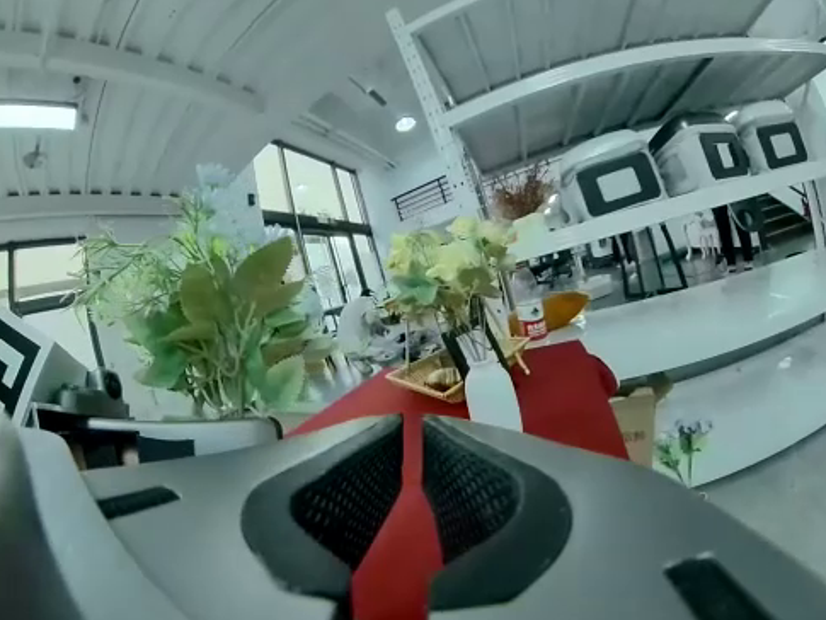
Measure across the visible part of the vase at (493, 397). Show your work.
Physical size: about 5.7 cm
Edges: (468, 403), (515, 393)
Size in the image = sqrt((515 - 468)^2 + (403 - 393)^2) = 48 px
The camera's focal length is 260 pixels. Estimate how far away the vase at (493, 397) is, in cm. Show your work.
Distance from the camera = focal length * physical size / size in the image = 260 * 5.7 / 48 = 30.9 cm
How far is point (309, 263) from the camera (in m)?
4.71
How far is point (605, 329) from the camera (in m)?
0.83
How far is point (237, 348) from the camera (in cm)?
14.3
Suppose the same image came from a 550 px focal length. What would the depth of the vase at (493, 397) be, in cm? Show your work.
Distance from the camera = focal length * physical size / size in the image = 550 * 5.7 / 48 = 65.3 cm
